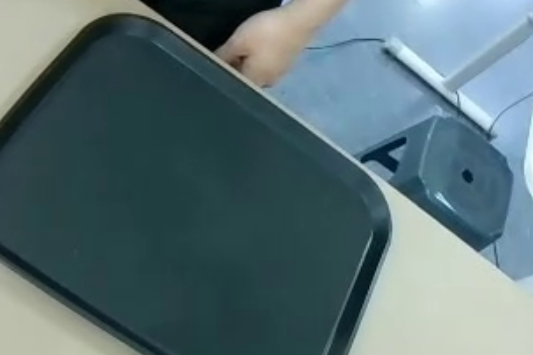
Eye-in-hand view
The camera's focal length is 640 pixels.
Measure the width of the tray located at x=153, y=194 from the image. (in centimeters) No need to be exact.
about 34 cm
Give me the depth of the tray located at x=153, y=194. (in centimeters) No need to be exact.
about 51 cm
